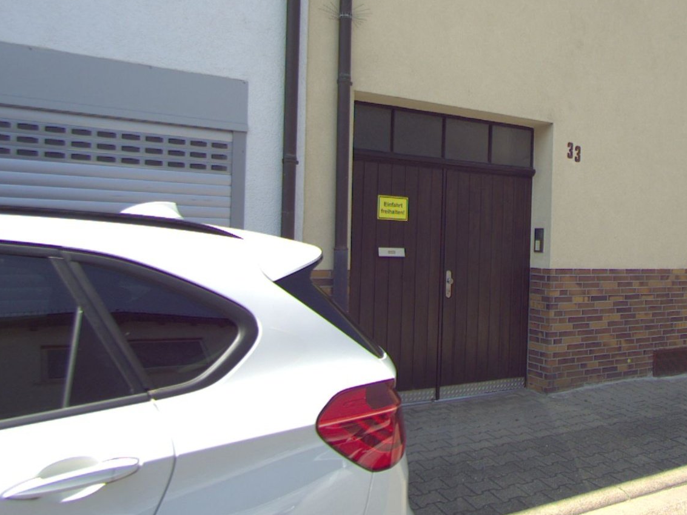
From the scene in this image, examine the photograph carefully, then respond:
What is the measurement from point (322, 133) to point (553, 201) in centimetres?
249

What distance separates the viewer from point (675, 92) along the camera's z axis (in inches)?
251

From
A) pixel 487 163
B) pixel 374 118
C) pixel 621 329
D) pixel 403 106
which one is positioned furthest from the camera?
pixel 374 118

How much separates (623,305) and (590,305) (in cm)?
48

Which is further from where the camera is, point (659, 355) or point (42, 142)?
point (659, 355)

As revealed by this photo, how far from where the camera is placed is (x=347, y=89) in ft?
15.7

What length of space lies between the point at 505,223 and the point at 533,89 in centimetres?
129

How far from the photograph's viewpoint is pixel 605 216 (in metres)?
5.99

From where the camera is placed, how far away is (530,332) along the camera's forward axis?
19.1 ft

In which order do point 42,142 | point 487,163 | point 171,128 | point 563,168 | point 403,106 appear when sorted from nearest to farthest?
point 42,142 → point 171,128 → point 403,106 → point 563,168 → point 487,163

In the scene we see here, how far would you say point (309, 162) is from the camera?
4.63 metres

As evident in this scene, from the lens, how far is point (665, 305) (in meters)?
6.41

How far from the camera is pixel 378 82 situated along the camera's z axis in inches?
191

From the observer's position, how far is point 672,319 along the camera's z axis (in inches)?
256

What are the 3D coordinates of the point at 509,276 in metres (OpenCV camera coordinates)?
(1.68, 0.19, 5.92)

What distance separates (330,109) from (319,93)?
148mm

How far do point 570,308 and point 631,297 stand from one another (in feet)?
2.98

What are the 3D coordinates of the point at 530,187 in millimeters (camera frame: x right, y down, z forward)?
(1893, -680, 5839)

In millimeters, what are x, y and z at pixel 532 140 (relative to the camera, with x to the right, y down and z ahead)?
(1910, -1142, 5833)

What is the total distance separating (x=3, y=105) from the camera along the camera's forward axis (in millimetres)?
3793

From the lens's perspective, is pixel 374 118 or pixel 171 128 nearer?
pixel 171 128

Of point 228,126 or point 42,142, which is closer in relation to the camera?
point 42,142

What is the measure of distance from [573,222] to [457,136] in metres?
2.03
